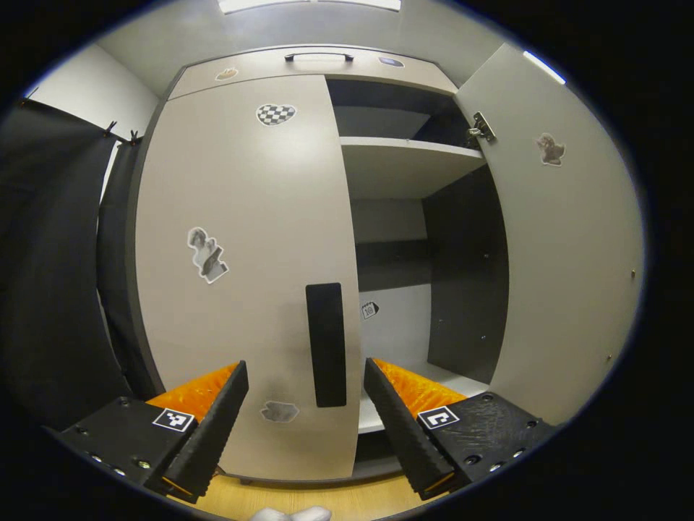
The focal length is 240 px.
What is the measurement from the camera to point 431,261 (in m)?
0.506

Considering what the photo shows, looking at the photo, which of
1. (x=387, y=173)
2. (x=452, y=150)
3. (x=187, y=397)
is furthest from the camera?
(x=387, y=173)

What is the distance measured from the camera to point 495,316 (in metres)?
0.300

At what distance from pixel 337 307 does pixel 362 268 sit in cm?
28.1

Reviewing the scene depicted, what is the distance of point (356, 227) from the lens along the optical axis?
0.481m

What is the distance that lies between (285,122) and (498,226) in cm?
32.5

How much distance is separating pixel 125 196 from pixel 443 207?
83.3 centimetres

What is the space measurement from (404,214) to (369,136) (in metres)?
0.211

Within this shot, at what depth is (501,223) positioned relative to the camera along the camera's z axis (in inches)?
11.04

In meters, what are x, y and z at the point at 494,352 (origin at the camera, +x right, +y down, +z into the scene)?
(0.244, 0.160, 0.291)

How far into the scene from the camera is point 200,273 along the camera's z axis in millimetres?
197

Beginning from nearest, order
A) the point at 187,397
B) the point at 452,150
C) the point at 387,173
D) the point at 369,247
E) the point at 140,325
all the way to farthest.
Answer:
the point at 187,397
the point at 140,325
the point at 452,150
the point at 387,173
the point at 369,247

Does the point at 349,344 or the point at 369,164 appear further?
the point at 369,164

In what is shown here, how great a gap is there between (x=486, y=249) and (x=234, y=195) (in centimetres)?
35.9

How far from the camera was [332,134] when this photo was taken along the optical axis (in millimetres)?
231

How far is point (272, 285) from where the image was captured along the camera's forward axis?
0.213 meters

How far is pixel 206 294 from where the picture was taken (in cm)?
19.8

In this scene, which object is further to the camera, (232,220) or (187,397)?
(232,220)

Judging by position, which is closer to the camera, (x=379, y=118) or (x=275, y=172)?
(x=275, y=172)

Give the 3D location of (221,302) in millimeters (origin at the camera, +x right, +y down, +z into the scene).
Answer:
(-123, 47, 202)

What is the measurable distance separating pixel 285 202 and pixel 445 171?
0.275 metres

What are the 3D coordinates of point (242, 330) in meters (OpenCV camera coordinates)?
(-0.103, 0.081, 0.206)

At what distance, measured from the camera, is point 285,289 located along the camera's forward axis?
21.6 cm
